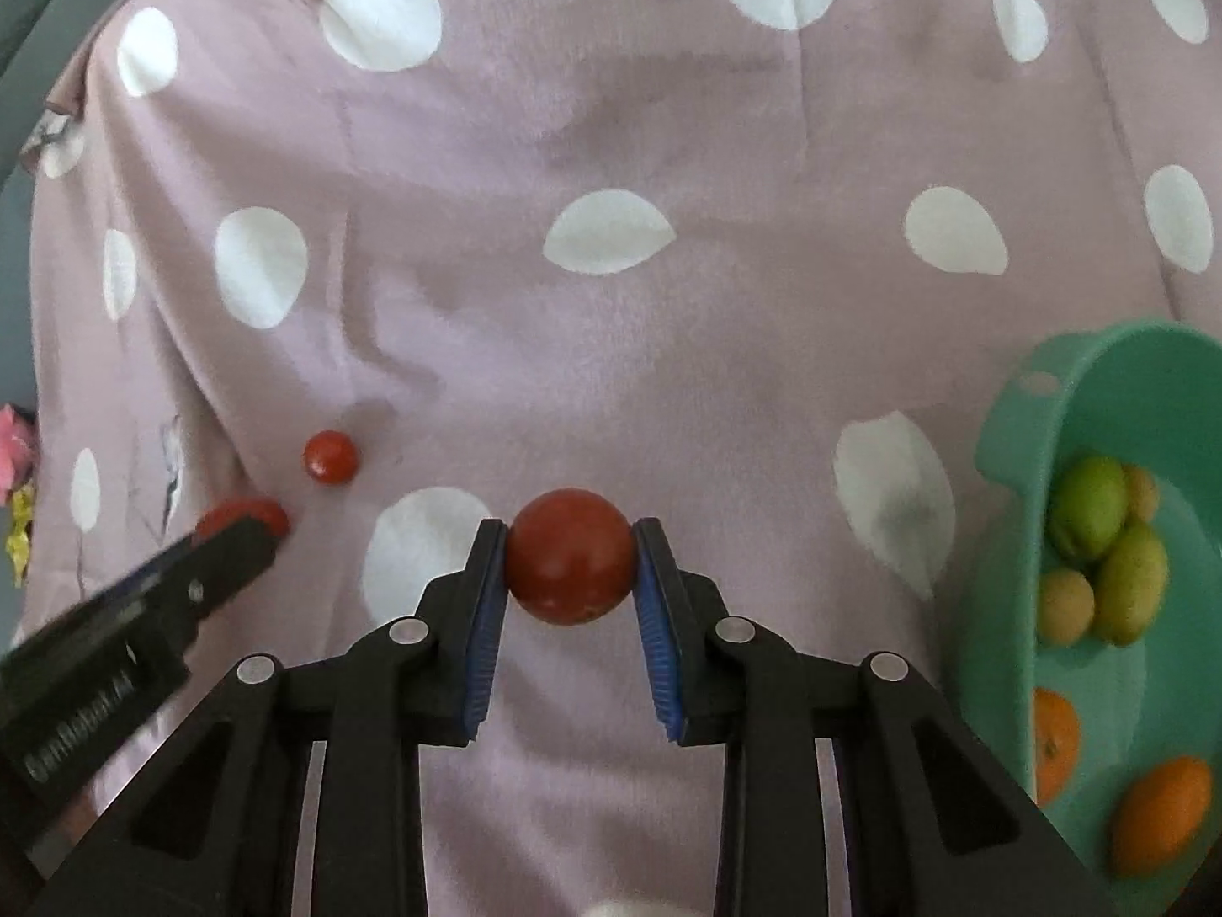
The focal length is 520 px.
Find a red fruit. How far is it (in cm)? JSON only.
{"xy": [571, 546], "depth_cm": 10.2}
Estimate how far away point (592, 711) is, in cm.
15.0
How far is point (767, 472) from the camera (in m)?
0.163
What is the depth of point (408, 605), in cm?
19.4
